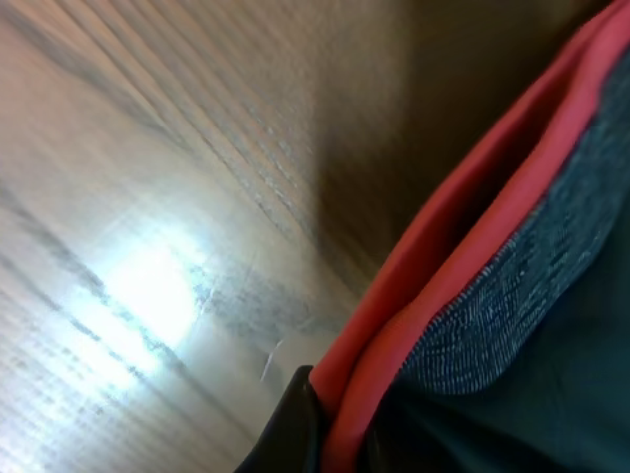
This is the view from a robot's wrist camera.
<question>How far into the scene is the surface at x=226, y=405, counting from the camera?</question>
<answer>About 19.7 cm</answer>
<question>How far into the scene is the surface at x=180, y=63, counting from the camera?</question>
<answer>About 17.1 cm</answer>
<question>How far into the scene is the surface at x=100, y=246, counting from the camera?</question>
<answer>About 18.1 cm</answer>
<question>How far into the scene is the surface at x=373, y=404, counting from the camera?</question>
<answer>About 7.2 cm</answer>
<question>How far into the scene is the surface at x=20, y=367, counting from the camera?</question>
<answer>About 18.7 cm</answer>
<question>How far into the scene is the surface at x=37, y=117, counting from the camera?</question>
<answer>About 17.1 cm</answer>
